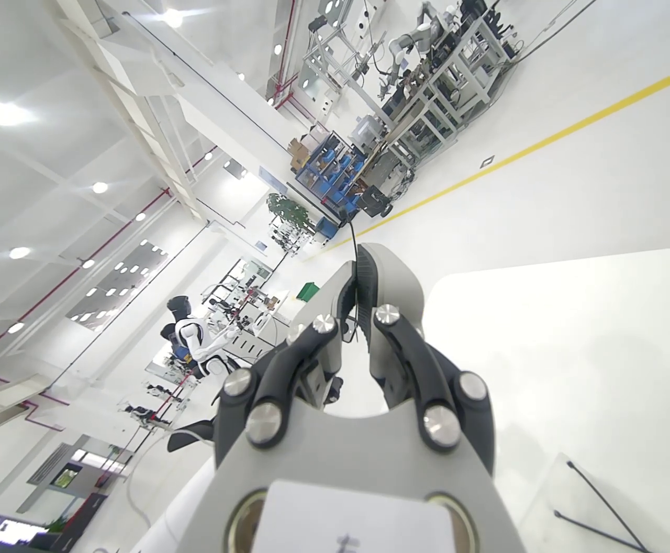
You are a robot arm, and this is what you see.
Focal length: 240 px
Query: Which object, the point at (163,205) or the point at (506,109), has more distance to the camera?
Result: The point at (163,205)
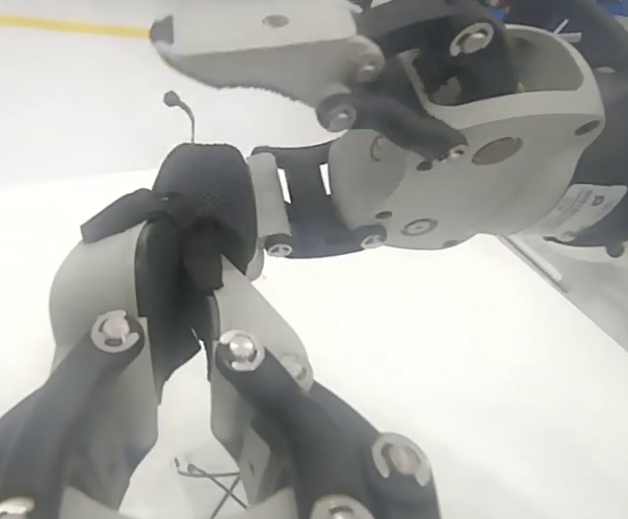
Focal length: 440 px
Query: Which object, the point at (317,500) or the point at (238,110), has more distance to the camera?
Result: The point at (238,110)
